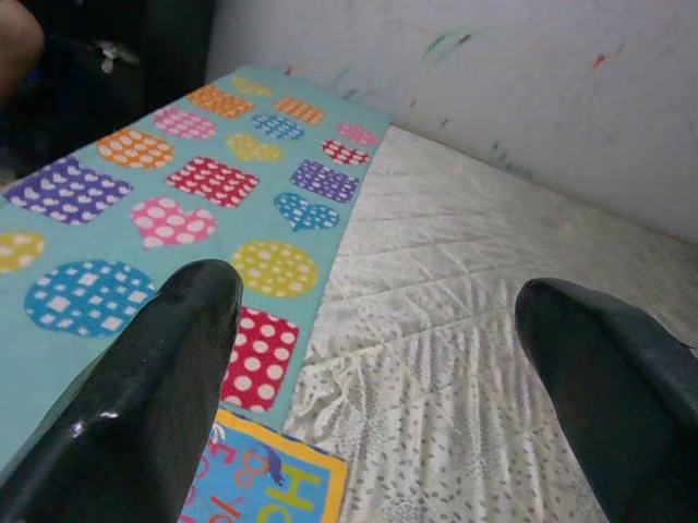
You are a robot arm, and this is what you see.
depth of the surface at (526, 416)
=> about 0.580 m
Measured from the camera, is the surface at (124, 153) farther than the surface at (406, 359)?
=> yes
Would you say the surface at (110, 191) lies more than 1.2 m from where the camera is?
=> no
what depth is the surface at (196, 172) at
=> about 0.782 m
